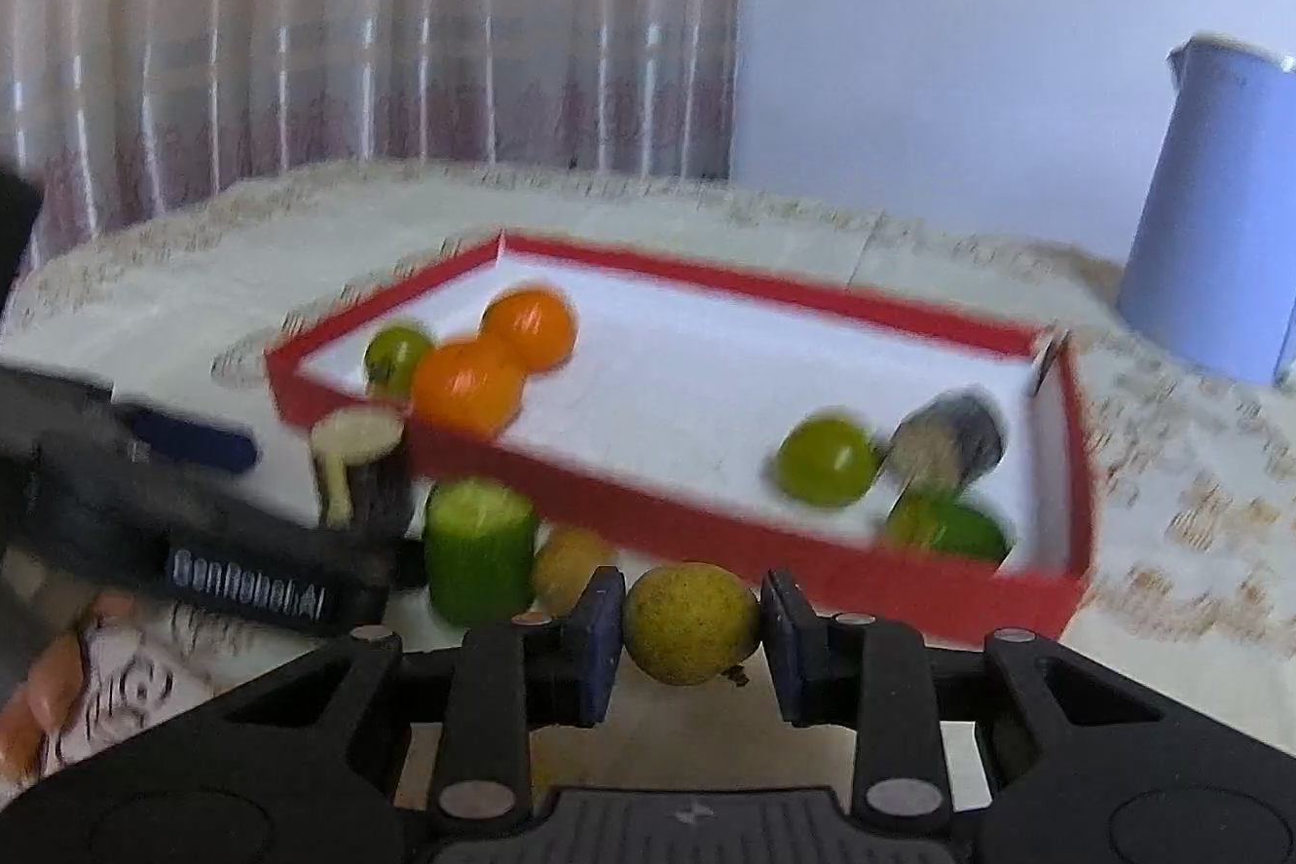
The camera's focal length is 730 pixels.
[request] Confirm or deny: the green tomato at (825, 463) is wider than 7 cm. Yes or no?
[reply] No
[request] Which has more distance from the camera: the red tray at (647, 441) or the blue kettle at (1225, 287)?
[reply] The blue kettle
